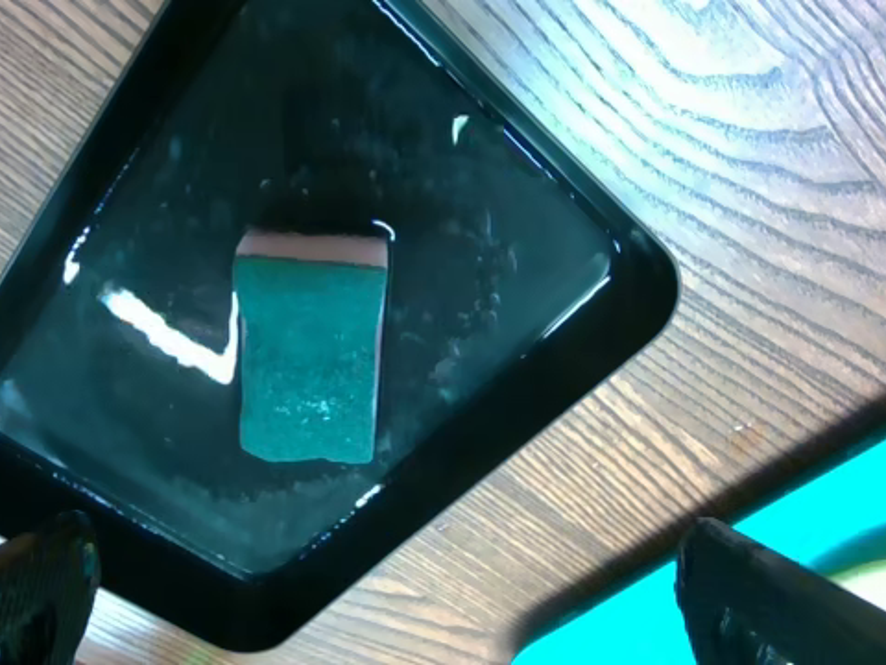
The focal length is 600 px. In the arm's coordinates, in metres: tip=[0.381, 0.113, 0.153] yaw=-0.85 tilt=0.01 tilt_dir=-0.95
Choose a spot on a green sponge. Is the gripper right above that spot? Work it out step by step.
Green sponge: at (309, 278)
Where the gripper would land: (384, 264)
Gap right in the image ≈ -0.027 m
Gap up in the image ≈ -0.003 m
Image right, in the arm's axes = (cos(yaw), sin(yaw)) = (cos(-0.85), sin(-0.85)) = (0.660, -0.751)
Image up, in the arm's axes = (-sin(yaw), cos(yaw)) = (0.751, 0.660)
Move = gap right × image right + gap up × image up = -0.027 × (0.660, -0.751) + (-0.003) × (0.751, 0.660) = (-0.020, 0.018) m
New position = tip + move = (0.381, 0.113) + (-0.020, 0.018) = (0.361, 0.131) m
Length of the move = √((-0.020)² + 0.018²) = 0.027 m
Lined up (within 0.02 m)? 0.027 ≥ 0.02, so no
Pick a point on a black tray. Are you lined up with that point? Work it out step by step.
Black tray: at (305, 117)
Where the gripper would land: (384, 264)
Gap right in the image ≈ -0.029 m
Gap up in the image ≈ 0.048 m
Image right, in the arm's axes = (cos(yaw), sin(yaw)) = (cos(-0.85), sin(-0.85)) = (0.660, -0.751)
Image up, in the arm's axes = (-sin(yaw), cos(yaw)) = (0.751, 0.660)
Move = gap right × image right + gap up × image up = -0.029 × (0.660, -0.751) + 0.048 × (0.751, 0.660) = (0.017, 0.053) m
New position = tip + move = (0.381, 0.113) + (0.017, 0.053) = (0.398, 0.166) m
Length of the move = √(0.017² + 0.053²) = 0.056 m
Lined up (within 0.02 m)? 0.056 ≥ 0.02, so no
